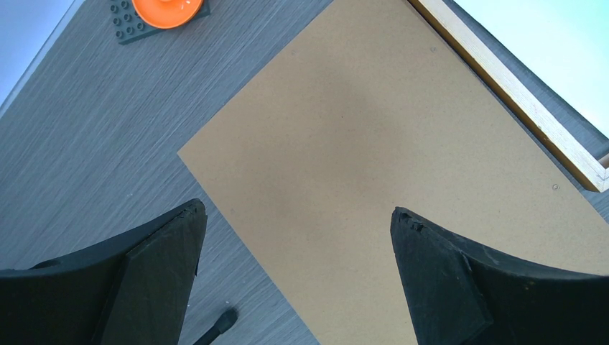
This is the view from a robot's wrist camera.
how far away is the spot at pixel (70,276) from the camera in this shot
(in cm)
6.2 cm.

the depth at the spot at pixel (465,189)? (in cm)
30.9 cm.

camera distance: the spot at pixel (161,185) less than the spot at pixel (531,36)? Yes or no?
No.

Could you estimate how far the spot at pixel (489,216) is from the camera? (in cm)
30.5 cm.

